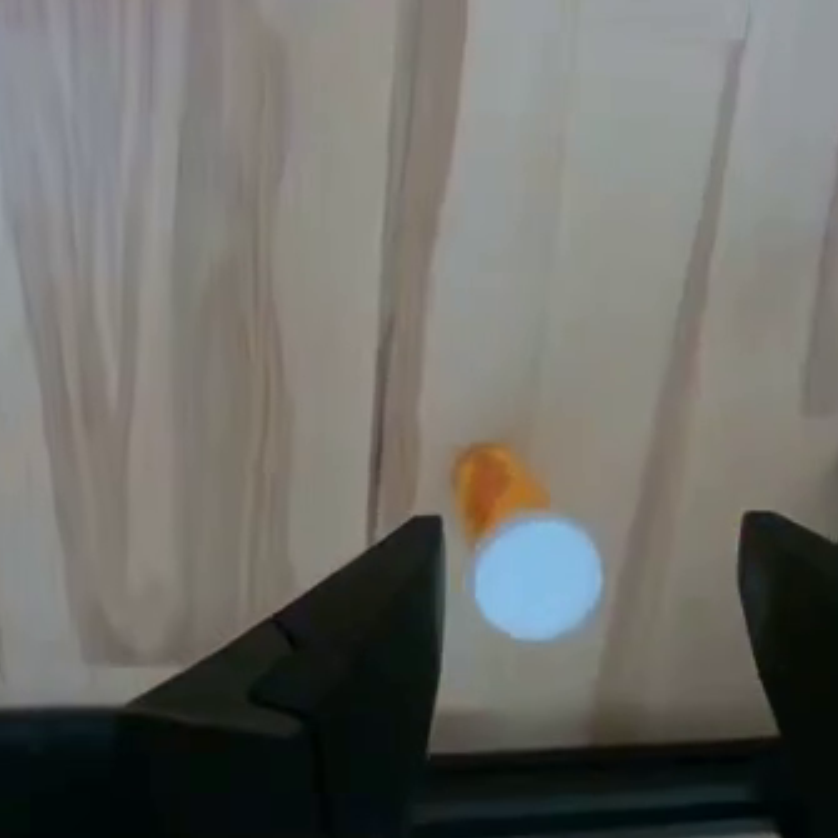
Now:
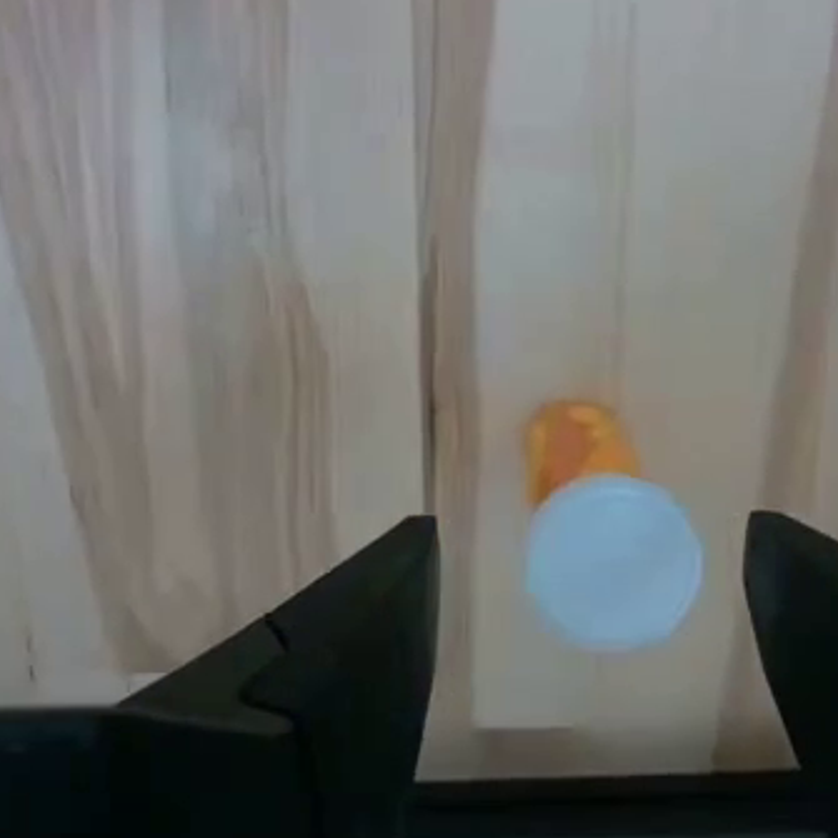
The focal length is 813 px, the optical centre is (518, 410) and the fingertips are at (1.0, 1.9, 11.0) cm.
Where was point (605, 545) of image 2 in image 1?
[535, 563]
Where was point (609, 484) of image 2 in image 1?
[530, 509]
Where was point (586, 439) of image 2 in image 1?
[504, 476]
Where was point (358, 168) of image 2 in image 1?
[335, 252]
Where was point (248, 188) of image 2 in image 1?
[241, 259]
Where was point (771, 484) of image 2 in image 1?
[642, 518]
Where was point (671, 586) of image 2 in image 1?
[577, 593]
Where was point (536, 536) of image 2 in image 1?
[480, 549]
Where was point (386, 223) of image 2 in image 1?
[354, 298]
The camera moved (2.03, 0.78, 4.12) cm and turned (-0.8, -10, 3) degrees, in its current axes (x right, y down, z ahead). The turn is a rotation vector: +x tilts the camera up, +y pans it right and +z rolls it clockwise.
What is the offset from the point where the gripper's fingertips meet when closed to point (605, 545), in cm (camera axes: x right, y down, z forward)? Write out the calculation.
In image 1: (535, 563)
Lens distortion: small
Without the rotation = (535, 563) rotated by (0.8, 10, -3) degrees = (687, 549)
Parallax in x = 687 − 605 = 82 px
Pixels from centre = 687 − 518 = 169 px
Depth = (focal length × move right − pixels from centre × move ahead) ÷ parallax = (813 × 2.03 − 169 × 4.12) ÷ 82 = (1650.39 − 696.28) ÷ 82 = 954.11 ÷ 82 = 11.6 cm
Right of the camera = (x − centre x) × depth ÷ focal length = (605 − 518) × 11.6 ÷ 813 = 1.2 cm
Down from the camera = (y − centre y) × depth ÷ focal length = (545 − 410) × 11.6 ÷ 813 = 1.9 cm
From the fingertips = (right, down, depth) − fingertips = (1.2, 1.9, 11.6) − (1.0, 1.9, 11.0) = (0.2, 0.0, 0.6) cm
Would the fingertips close on that exact spot? maybe
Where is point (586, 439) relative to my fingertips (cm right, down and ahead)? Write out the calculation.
In image 1: (504, 476)
Lens distortion: small
Without the rotation = (504, 476) rotated by (0.8, 10, -3) degrees = (650, 462)
Parallax in x = 650 − 586 = 64 px
Pixels from centre = 650 − 518 = 132 px
Depth = (focal length × move right − pixels from centre × move ahead) ÷ parallax = (813 × 2.03 − 132 × 4.12) ÷ 64 = (1650.39 − 543.84) ÷ 64 = 1106.55 ÷ 64 = 17.3 cm
Right of the camera = (x − centre x) × depth ÷ focal length = (586 − 518) × 17.3 ÷ 813 = 1.4 cm
Down from the camera = (y − centre y) × depth ÷ focal length = (439 − 410) × 17.3 ÷ 813 = 0.6 cm
From the fingertips = (right, down, depth) − fingertips = (1.4, 0.6, 17.3) − (1.0, 1.9, 11.0) = (0.4, -1.3, 6.3) cm
Would the fingertips close on that exact spot? no
